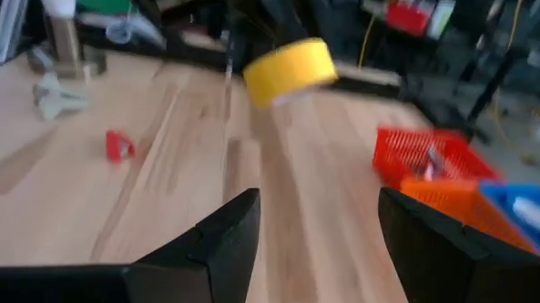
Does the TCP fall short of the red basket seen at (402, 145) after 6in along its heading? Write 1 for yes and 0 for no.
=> 1
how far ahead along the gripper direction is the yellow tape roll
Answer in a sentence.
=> Only counting the approach direction, the yellow tape roll is forward of the fingertip plane by 3.9in.
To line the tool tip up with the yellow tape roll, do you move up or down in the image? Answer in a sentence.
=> In the wrist camera frame, the gripper points at the yellow tape roll by going up.
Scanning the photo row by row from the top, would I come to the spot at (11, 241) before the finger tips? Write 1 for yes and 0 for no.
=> 0.
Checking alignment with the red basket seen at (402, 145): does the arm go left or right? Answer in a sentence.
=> Relative to the gripper, the red basket seen at (402, 145) is on the right.
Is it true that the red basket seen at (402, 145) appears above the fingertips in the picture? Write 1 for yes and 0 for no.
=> 1.
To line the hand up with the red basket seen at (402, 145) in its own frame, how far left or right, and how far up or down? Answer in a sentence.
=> The sideways and vertical offset from the gripper's axis to the red basket seen at (402, 145) is 5.8in right and 3.8in down.
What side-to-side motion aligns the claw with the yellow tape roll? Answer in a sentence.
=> Centering the tool tip on the yellow tape roll calls for a sideways translation of 0.5in left.
